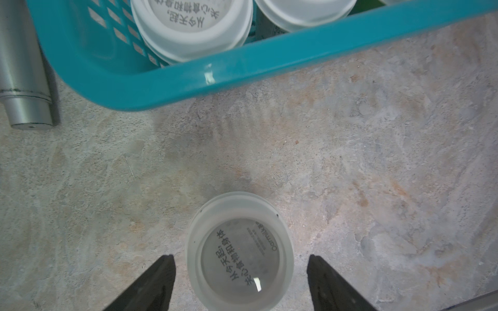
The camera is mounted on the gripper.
(1) how far forward along the tool axis is the teal basket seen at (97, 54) relative to the finger tips
Give it in centimeters. Use a full sentence.
Solution: The fingertips would draw even with the teal basket after a forward move of 3 centimeters.
(2) The teal basket, left of the hand or right of it? Use a full sentence.
Solution: In this image, the teal basket sits on the gripper's left.
